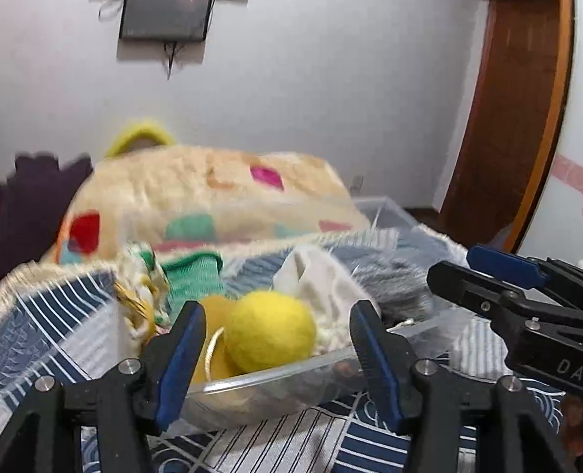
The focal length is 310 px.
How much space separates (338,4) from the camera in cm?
128.0

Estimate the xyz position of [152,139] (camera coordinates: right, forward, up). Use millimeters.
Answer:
(-662, 1310, 464)

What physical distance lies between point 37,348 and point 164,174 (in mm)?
534

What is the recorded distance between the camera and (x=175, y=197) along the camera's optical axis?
609mm

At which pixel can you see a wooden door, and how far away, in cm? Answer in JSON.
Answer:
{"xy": [514, 107], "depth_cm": 154.4}

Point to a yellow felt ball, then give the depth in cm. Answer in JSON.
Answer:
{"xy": [270, 338], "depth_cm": 14.3}

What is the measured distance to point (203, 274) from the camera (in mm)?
240

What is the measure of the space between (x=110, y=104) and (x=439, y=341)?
4.980 feet

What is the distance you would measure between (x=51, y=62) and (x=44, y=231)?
3.546 ft

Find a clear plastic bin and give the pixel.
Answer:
[279, 379]

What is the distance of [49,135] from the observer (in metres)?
1.084

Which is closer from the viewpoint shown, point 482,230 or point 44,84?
point 44,84

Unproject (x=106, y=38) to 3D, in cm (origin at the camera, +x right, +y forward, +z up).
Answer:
(-82.5, 97.8, 89.1)

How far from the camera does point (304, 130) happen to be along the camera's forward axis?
1.631m

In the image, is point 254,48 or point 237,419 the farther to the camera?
point 254,48

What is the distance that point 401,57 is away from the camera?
5.183 feet

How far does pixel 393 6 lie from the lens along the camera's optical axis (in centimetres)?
137.4

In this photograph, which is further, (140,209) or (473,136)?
(473,136)

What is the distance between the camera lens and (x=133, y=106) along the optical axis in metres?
1.209

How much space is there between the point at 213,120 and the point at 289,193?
0.886m
